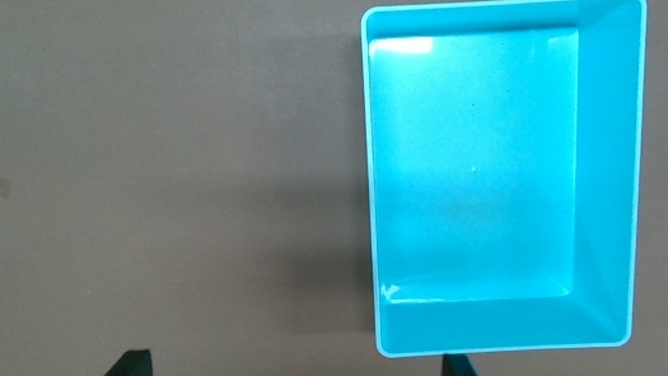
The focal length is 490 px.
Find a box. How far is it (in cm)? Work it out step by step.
Position in the image: (611, 161)
Opposite edges: (369, 181), (639, 168)
Size in pixels = √((639 - 369)² + (181 - 168)²) = 270 px
True size ≈ 25.5 cm
Distance = focal length · true size / size in pixels = 490 · 25.5 / 270 = 46.3 cm
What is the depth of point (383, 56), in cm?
51.7
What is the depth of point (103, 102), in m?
0.53
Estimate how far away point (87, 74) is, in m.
0.53
